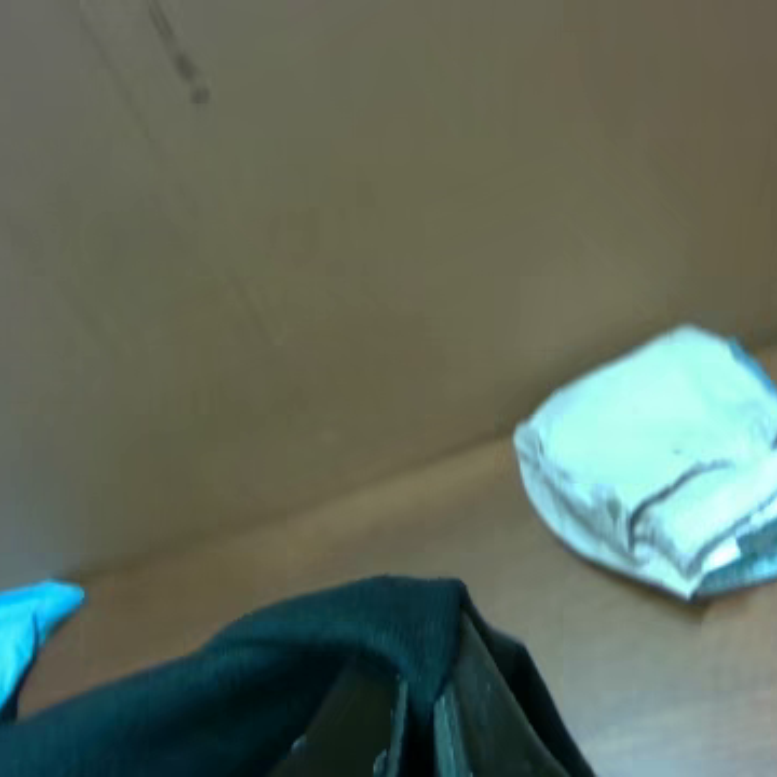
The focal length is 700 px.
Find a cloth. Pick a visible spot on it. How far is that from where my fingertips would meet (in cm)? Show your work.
Where the fingertips would meet: at (417, 642), depth: about 9.5 cm
Cloth: at (687, 478), depth: about 65.2 cm
Forward = object depth - fingertip depth = 65.2 - 9.5 = 55.7 cm
Right of the fingertips: about 25.0 cm
Down from the fingertips: about 5.1 cm
Total distance = sqrt(forward^2 + right^2 + down^2) = sqrt(55.7^2 + 25.0^2 + 5.1^2) = 61.3 cm
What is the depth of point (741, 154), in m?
0.69
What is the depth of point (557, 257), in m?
0.73
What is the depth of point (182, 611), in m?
0.84
